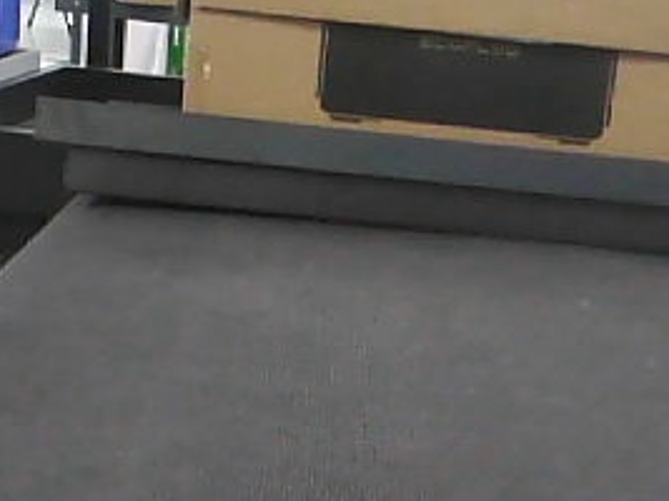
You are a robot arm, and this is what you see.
Checking: how far is pixel 76,121 from my camera right now in inches? Digits only.
39.6
how far is it pixel 48,269 to pixel 565,141
Answer in inches. Digits only.
17.5
Which one is closer to the lens, pixel 326,33 or pixel 48,269, in this image?
pixel 48,269
Say how far pixel 264,28 is from pixel 392,477. Answer in inches. Digits only.
21.1
is pixel 264,28 more distant from the lens than pixel 392,477
(Y/N)
Y
How far is pixel 605,134 located from pixel 326,33 in inches? Digits only.
9.6
